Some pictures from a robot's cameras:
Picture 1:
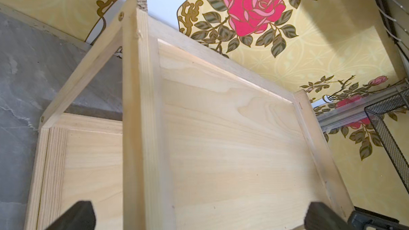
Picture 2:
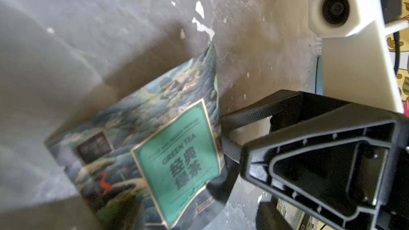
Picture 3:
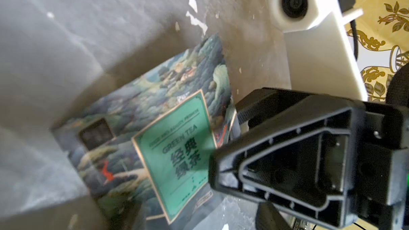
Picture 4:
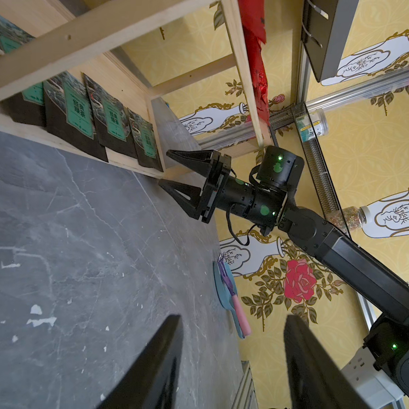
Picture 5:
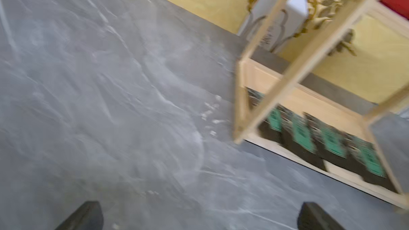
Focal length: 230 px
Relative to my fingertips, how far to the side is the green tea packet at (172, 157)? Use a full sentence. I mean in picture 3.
The arm's lateral step to align the jaws with the green tea packet at (172, 157) is 1.2 cm to the left.

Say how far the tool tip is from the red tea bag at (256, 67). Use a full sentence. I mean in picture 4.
From the end effector fingertips to the red tea bag at (256, 67) it is 19.1 cm.

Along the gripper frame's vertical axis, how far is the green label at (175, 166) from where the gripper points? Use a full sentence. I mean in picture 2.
According to the wrist camera, the green label at (175, 166) sits relative to the claw's center line at 0.4 cm up.

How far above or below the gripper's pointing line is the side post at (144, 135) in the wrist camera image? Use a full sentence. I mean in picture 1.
In the wrist camera image, the vertical offset of the side post at (144, 135) from the gripper's pointing line is 0.7 cm up.

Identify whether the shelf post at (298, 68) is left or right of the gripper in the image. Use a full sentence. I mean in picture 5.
The side of the gripper that the shelf post at (298, 68) is on is the right.

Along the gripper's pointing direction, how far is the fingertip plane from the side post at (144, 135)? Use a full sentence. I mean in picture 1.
Counting only the direction the gripper points, the side post at (144, 135) is ahead of the jaw tips by 4.0 cm.

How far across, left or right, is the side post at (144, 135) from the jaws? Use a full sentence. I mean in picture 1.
The lateral offset of the side post at (144, 135) from the gripper fingertips is 2.9 cm to the left.

